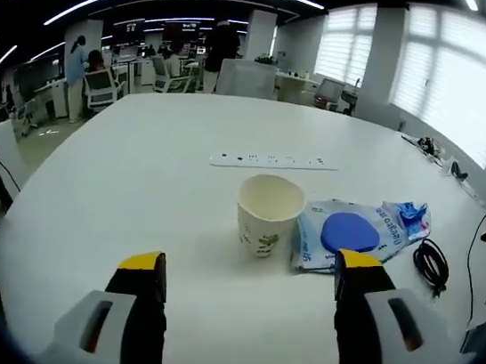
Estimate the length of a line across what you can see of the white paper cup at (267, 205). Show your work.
Real span ≈ 8.4 cm
Edges: (246, 245), (282, 178)
Span in pixels = sqrt((282 - 246)^2 + (245 - 178)^2) = 76 px
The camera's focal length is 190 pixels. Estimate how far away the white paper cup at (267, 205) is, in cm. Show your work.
Distance = focal length * real span / span in pixels = 190 * 8.4 / 76 = 21.0 cm
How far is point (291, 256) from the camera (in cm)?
21.4
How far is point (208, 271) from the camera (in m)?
0.182
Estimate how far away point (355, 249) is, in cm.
21.7
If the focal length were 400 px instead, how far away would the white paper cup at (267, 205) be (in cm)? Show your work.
Distance = focal length * real span / span in pixels = 400 * 8.4 / 76 = 44.2 cm
